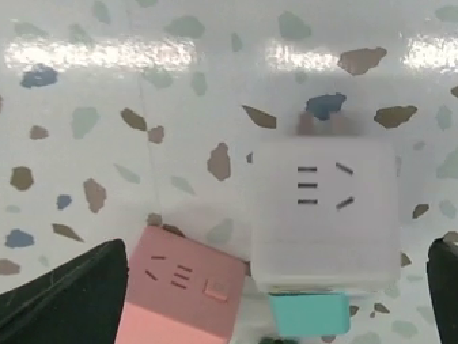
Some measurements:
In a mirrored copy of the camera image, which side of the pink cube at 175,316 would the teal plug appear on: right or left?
left
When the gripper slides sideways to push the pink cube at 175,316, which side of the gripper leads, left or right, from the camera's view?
left
